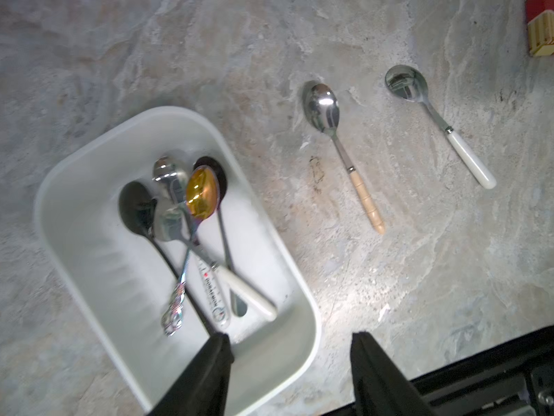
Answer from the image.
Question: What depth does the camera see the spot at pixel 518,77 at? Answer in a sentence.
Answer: It's roughly 27.0 cm from the lens.

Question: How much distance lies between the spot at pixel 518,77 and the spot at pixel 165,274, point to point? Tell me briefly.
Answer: Best guess: 47.2 cm.

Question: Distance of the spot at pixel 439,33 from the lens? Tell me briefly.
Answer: 27.4 cm.

